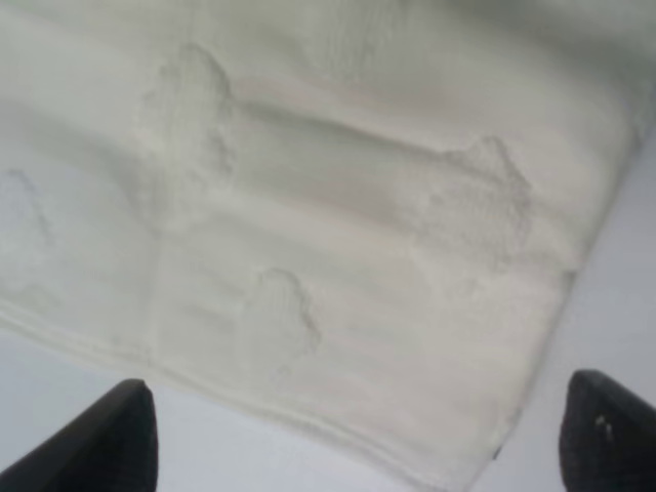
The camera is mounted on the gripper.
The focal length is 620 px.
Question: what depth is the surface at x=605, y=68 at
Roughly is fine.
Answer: Close to 0.15 metres.

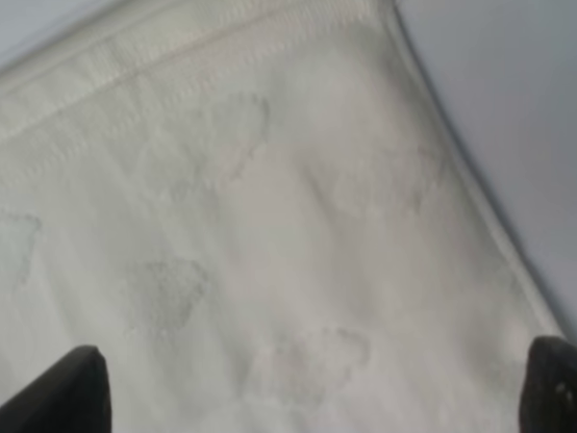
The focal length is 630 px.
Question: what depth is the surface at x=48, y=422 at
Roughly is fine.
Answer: Close to 0.09 metres.

